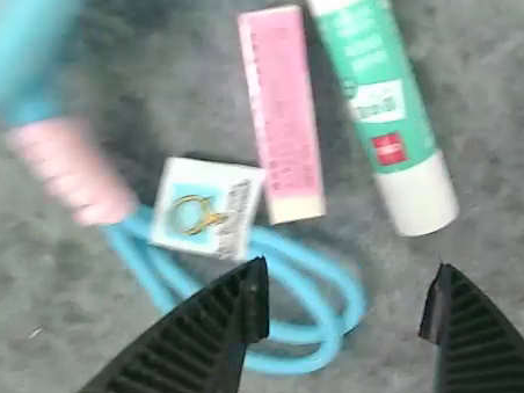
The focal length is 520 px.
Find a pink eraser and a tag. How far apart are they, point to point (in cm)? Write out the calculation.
Pink eraser: at (273, 37), depth ≈ 13.7 cm
Tag: at (208, 199), depth ≈ 15.3 cm
Difference in the image plane ≈ 4.7 cm
Depth difference = 15.3 - 13.7 = 1.6 cm
Straight-line distance = √(difference in the image plane² + depth difference²) = √(4.7² + 1.6²) = 5.0 cm
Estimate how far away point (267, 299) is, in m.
0.12
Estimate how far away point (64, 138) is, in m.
0.14
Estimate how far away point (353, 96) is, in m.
0.14
